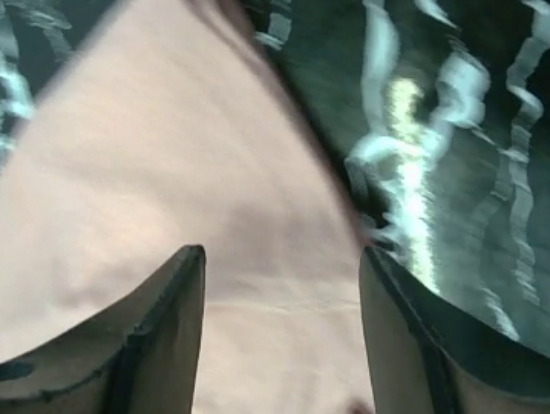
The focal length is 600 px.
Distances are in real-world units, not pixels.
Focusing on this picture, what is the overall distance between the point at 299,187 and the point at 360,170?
2.5 cm

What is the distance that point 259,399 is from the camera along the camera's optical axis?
0.923ft

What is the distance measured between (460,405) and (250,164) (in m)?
0.165

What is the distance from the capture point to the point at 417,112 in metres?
0.186

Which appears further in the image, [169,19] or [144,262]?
[144,262]

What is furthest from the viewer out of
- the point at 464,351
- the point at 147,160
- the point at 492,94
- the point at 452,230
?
the point at 147,160

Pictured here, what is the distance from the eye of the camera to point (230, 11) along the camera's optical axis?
20.2cm

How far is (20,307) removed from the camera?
37.1 cm

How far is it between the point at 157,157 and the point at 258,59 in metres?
0.068

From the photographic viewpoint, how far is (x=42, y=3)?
263mm

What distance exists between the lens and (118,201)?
274mm

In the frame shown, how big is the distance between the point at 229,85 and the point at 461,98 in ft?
0.265

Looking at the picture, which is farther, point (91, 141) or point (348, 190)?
point (91, 141)

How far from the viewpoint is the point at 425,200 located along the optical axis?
197mm

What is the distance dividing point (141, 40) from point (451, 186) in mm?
126

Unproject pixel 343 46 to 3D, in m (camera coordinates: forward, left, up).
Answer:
(0.192, -0.022, 0.052)

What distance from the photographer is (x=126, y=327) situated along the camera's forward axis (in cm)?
9.4

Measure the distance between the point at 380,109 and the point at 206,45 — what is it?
0.215 feet

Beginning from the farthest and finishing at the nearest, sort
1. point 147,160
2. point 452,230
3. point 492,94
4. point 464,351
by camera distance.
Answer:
point 147,160, point 452,230, point 492,94, point 464,351

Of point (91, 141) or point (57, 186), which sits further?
point (57, 186)

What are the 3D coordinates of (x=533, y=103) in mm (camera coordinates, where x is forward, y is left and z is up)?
(166, -73, 29)

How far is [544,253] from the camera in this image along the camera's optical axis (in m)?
0.182

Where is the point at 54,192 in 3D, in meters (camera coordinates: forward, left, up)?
(0.297, 0.108, 0.007)
